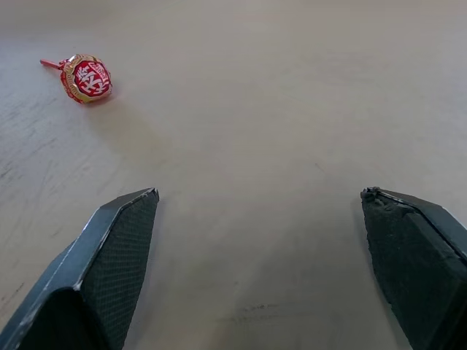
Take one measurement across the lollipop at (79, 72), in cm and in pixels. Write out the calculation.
True size ≈ 2.4 cm
Opposite edges: (63, 86), (96, 58)
Size in pixels = √((96 - 63)² + (86 - 58)²) = 43 px
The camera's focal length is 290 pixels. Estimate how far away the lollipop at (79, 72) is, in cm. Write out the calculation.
Distance from the camera = focal length × true size / size in pixels = 290 × 2.4 / 43 = 16.2 cm
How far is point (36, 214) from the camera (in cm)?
11.1
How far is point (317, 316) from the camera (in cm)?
8.4
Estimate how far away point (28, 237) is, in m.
0.10
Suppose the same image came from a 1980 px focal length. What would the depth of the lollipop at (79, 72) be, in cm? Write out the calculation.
Distance from the camera = focal length × true size / size in pixels = 1980 × 2.4 / 43 = 110.5 cm
